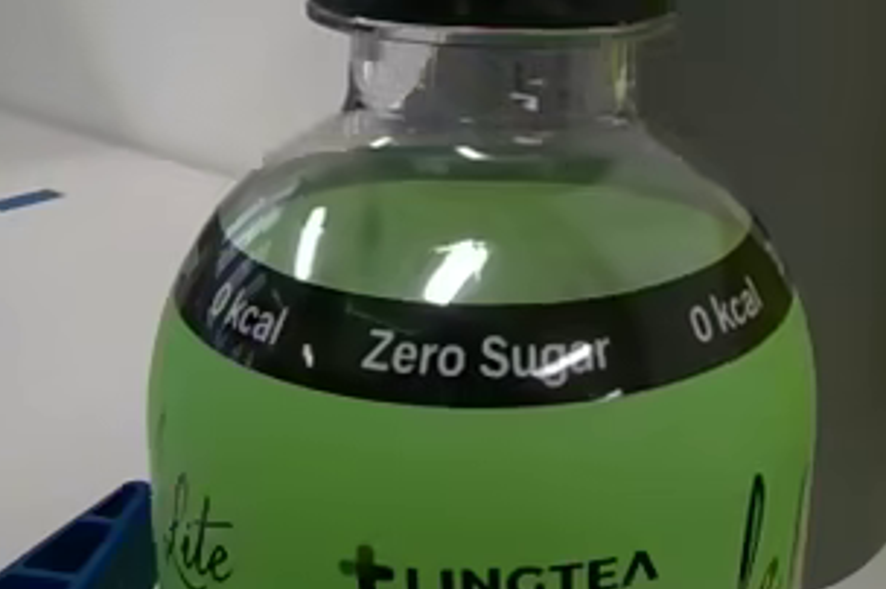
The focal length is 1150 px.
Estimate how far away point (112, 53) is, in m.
0.693
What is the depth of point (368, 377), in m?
0.083
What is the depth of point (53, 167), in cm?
68.0
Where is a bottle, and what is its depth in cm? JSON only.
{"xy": [488, 549], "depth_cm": 8.2}
